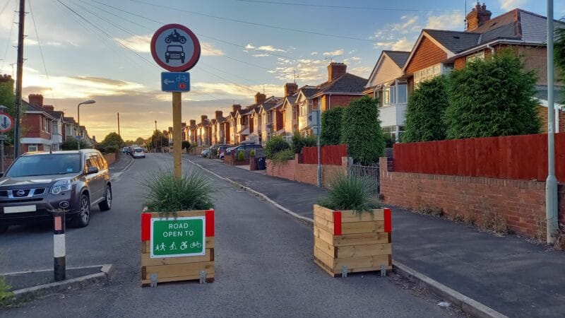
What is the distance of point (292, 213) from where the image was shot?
39.6ft

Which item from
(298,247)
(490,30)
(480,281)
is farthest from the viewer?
(490,30)

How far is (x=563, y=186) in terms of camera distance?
717 centimetres

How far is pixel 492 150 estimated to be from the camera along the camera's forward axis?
8.96 meters

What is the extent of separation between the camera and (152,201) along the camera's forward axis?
600 cm

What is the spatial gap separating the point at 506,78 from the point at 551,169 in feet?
11.4

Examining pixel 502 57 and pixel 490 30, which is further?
pixel 490 30

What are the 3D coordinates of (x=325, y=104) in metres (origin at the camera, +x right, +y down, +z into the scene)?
(3.93, -4.95, 40.12)

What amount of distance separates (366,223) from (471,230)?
358 centimetres

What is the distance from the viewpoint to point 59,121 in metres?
60.2

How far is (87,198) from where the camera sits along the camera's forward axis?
10.2m

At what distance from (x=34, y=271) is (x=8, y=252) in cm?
206

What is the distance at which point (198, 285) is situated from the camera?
5688 mm

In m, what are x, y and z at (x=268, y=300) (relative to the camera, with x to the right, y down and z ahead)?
(-0.17, 1.62, 5.09)

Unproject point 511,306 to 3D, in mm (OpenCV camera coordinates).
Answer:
(2404, 1545, 4656)

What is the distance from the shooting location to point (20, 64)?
18688mm

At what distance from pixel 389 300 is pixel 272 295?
136 centimetres

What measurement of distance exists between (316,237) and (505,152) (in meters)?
4.38

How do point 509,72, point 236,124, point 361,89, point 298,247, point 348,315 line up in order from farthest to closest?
point 236,124 → point 361,89 → point 509,72 → point 298,247 → point 348,315

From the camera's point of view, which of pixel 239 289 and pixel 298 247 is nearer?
pixel 239 289

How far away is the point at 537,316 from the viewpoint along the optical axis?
174 inches

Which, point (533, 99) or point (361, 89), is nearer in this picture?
point (533, 99)

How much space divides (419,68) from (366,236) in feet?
73.0
